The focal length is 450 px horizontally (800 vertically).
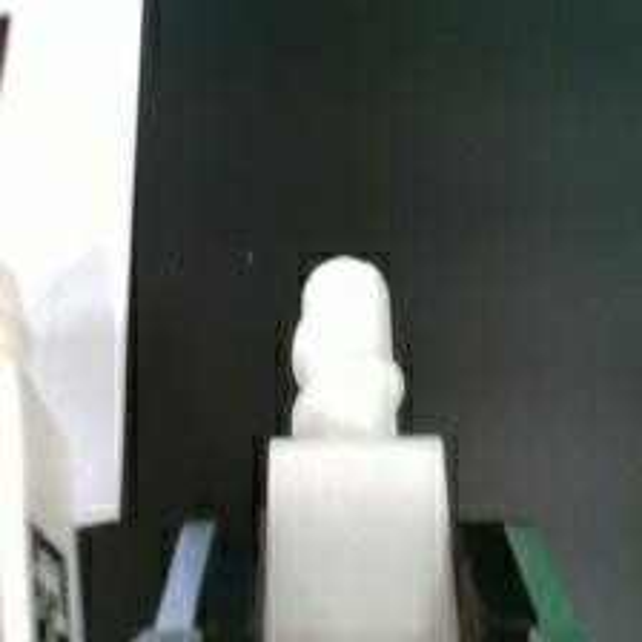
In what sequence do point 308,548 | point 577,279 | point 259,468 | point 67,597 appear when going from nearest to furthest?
point 308,548, point 67,597, point 259,468, point 577,279

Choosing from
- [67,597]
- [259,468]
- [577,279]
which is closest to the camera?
[67,597]

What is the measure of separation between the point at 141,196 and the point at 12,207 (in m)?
0.041

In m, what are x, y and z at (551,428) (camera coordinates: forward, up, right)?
(0.146, -0.020, 0.072)

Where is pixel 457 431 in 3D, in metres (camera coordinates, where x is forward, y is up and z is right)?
(0.143, -0.020, 0.041)

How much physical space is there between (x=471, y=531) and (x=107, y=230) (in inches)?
5.04

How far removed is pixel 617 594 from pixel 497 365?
50 millimetres

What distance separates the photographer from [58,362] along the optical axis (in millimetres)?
138

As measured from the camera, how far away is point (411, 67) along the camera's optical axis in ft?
0.610

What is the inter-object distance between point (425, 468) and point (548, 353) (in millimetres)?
93

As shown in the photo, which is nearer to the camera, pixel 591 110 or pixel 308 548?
pixel 308 548

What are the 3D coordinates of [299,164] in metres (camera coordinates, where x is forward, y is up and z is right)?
(0.168, 0.032, -0.010)

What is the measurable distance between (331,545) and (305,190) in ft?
0.327

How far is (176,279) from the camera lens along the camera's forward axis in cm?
15.0

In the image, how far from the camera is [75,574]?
0.120 metres

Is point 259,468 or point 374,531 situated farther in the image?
point 259,468

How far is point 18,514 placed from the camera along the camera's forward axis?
97 millimetres

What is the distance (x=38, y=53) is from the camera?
0.561ft

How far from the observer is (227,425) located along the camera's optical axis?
0.138 m

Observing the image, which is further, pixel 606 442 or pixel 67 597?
pixel 606 442

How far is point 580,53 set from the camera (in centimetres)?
19.6

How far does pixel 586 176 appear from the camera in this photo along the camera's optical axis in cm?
17.6

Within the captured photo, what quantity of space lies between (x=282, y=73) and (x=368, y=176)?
0.043 m
